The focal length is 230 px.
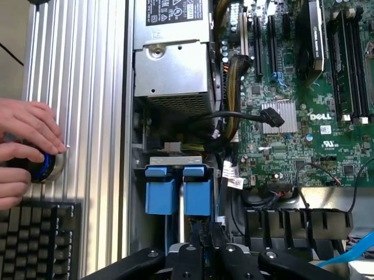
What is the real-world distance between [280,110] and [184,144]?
0.487 ft

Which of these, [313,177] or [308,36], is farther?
[313,177]

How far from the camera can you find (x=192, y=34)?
0.195 meters

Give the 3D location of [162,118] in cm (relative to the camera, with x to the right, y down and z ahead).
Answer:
(-2.5, -2.6, 24.0)

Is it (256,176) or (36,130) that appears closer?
(256,176)

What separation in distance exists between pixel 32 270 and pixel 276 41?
1.598 ft

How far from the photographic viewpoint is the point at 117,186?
367 millimetres

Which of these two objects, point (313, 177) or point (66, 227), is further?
point (66, 227)

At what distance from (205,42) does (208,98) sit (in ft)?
0.152

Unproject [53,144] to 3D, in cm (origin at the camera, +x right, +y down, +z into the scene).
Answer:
(-21.1, 0.4, 36.3)

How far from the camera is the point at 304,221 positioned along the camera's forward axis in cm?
22.7

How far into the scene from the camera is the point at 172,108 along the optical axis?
22.8 centimetres

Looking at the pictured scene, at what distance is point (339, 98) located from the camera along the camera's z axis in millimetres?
301

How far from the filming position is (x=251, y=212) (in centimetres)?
23.8

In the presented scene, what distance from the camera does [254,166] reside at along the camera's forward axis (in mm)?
315

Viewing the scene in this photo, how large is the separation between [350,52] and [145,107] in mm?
289

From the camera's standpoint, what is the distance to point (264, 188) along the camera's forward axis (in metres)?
0.307
